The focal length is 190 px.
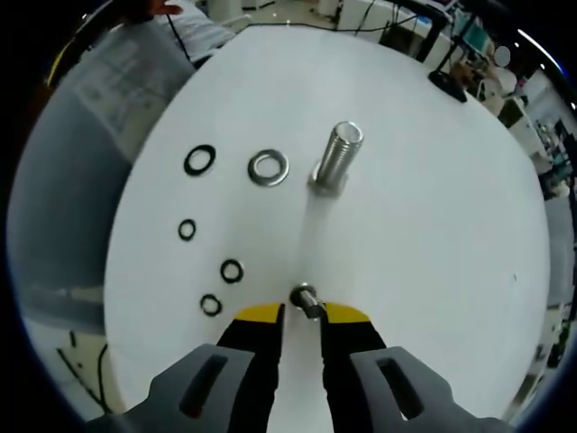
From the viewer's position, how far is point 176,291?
128 millimetres

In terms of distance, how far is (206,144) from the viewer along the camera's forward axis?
162 mm

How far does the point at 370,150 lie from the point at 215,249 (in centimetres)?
16.7

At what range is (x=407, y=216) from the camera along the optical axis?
0.504 feet

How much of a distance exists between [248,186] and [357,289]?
0.121 meters

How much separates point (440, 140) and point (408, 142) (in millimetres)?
68

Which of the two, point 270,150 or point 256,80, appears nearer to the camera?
point 270,150

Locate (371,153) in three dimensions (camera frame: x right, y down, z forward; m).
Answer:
(0.074, -0.064, 0.168)

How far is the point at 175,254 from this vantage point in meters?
0.136

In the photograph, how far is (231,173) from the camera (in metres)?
0.155

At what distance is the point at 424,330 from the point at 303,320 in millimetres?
121

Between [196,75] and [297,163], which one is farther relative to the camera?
[196,75]

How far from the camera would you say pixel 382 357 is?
51 mm

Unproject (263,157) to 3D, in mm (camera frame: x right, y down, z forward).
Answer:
(-28, -55, 160)

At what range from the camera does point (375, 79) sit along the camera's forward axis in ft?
0.671

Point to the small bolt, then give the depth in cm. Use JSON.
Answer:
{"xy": [306, 296], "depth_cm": 12.9}

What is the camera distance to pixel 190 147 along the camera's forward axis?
0.528ft

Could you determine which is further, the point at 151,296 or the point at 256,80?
the point at 256,80
